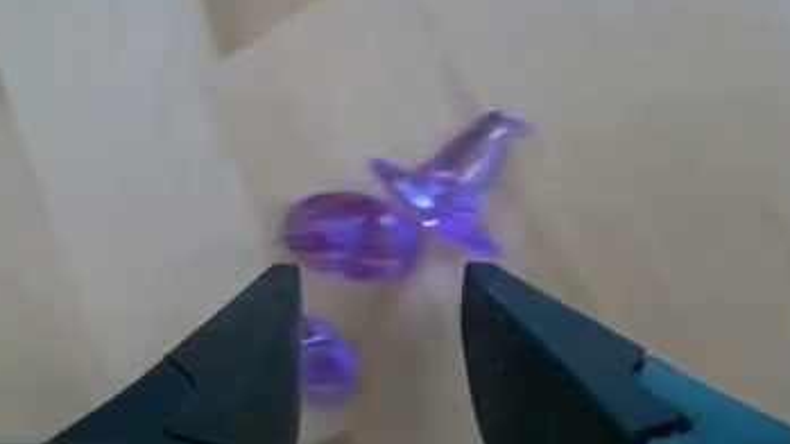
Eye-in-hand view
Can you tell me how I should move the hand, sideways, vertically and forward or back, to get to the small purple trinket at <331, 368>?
left by 0.009 meters, down by 0.020 meters, forward by 0.010 meters

